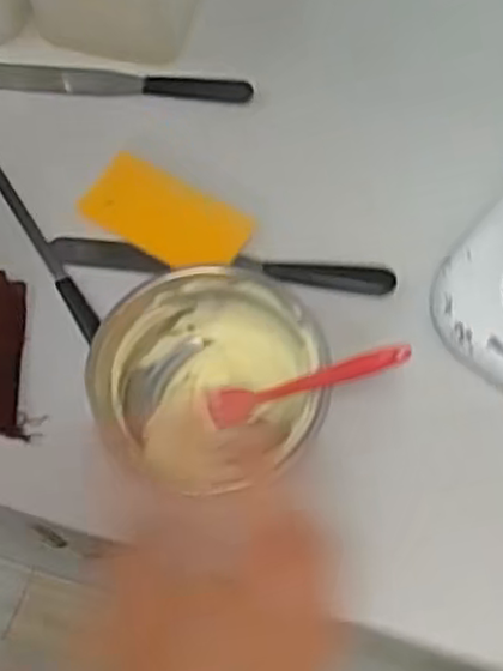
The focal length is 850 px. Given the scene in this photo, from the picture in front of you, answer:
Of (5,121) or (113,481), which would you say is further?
(5,121)

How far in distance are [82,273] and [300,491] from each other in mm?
279

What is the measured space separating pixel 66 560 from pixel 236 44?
918 millimetres

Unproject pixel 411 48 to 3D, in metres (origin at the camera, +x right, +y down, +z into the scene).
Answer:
(0.152, -0.272, 0.797)

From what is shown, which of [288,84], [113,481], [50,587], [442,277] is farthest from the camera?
[50,587]

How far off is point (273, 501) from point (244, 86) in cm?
41.1

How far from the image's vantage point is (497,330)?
715 mm

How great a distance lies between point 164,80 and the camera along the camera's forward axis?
0.857m

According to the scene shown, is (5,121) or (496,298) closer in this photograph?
(496,298)

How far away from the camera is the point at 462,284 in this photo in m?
0.734

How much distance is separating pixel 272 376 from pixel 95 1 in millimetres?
433

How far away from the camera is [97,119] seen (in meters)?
0.861

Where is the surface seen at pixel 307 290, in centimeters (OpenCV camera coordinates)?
(5.1, -4.1, 77.1)

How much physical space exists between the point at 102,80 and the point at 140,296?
285 mm

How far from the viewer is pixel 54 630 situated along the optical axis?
1358mm

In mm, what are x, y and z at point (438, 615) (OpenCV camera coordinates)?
(155, 232, 689)

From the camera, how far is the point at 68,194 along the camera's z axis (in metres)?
0.816

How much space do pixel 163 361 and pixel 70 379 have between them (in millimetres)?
81

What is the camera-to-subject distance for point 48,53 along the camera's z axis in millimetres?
870

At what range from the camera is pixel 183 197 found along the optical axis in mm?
816

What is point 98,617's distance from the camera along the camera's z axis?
4.449 ft

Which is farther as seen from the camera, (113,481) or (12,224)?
(12,224)

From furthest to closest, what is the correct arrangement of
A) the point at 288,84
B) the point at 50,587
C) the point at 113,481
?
the point at 50,587
the point at 288,84
the point at 113,481
